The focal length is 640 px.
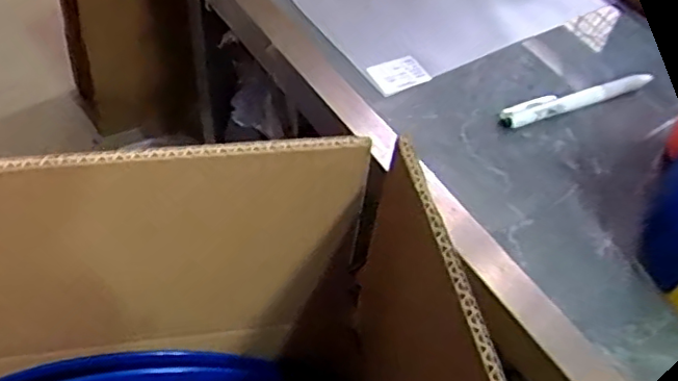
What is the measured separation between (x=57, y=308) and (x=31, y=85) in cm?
85.5

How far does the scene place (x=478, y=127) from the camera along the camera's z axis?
43.6 centimetres

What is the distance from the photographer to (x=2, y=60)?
1143 millimetres

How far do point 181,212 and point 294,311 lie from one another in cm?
14.1

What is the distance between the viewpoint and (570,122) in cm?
44.1

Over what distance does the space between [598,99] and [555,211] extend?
0.102 metres

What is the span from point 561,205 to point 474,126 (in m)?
0.077

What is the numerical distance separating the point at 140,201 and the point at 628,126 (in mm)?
323

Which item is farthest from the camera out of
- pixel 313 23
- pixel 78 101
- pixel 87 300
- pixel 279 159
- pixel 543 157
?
pixel 78 101

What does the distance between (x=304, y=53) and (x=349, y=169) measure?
0.176m

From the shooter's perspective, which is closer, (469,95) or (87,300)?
(87,300)

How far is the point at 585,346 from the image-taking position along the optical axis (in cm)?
34.5

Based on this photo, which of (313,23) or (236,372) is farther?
(313,23)

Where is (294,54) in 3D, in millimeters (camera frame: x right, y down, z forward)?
(-33, -101, 475)

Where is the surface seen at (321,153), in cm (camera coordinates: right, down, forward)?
(-0.9, -1.8, 31.9)

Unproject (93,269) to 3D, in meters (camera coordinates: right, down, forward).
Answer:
(-0.140, 0.045, 0.363)

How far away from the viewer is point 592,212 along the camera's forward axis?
0.406 m

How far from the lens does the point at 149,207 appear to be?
329mm

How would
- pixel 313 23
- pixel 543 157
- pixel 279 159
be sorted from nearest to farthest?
1. pixel 279 159
2. pixel 543 157
3. pixel 313 23

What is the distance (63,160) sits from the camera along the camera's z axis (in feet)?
0.948

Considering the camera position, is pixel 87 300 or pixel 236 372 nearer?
pixel 87 300

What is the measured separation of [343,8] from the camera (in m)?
0.507

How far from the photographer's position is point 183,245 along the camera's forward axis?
35.9 centimetres
